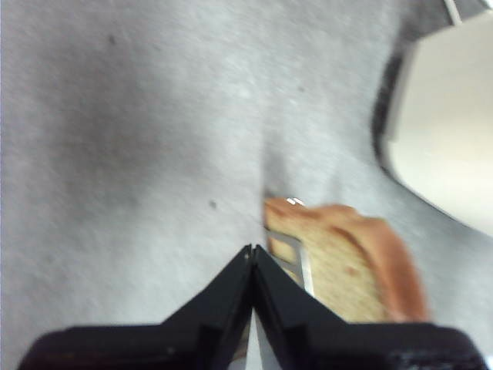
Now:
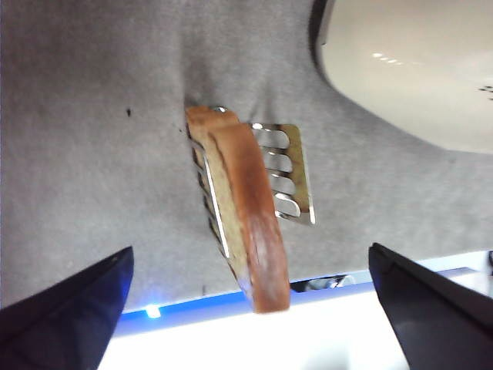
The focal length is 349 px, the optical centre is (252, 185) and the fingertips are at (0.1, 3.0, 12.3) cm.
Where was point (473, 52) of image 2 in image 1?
out of view
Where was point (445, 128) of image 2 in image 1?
out of view
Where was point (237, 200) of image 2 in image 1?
[394, 301]
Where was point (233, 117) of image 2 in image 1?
[351, 211]
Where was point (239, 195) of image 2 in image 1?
[397, 296]
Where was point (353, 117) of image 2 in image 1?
[413, 209]
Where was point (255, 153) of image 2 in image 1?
[403, 250]
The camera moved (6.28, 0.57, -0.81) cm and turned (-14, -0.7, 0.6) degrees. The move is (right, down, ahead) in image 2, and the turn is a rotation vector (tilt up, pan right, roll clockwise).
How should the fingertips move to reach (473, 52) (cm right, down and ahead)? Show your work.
Match in image 1: out of view, so can't triangulate
Depth by eye ≈ 19.4 cm
Right of the camera = (x − centre x) × depth / focal length = (473 − 252) × 19.4 / 349 = 12.3 cm
Down from the camera = (y − centre y) × depth / focal length = (52 − 185) × 19.4 / 349 = -7.4 cm
From the fingertips = (right, down, depth) − fingertips = (12.3, -7.4, 19.4) − (0.1, 3.0, 12.3) = (12.2, -10.4, 7.1) cm
Between the fingers? no
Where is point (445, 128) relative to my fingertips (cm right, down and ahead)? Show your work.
Match in image 1: out of view, so can't triangulate
Depth by eye ≈ 31.3 cm
Right of the camera = (x − centre x) × depth / focal length = (445 − 252) × 31.3 / 349 = 17.3 cm
Down from the camera = (y − centre y) × depth / focal length = (128 − 185) × 31.3 / 349 = -5.1 cm
From the fingertips = (right, down, depth) − fingertips = (17.3, -5.1, 31.3) − (0.1, 3.0, 12.3) = (17.2, -8.1, 19.0) cm
Between the fingers? no
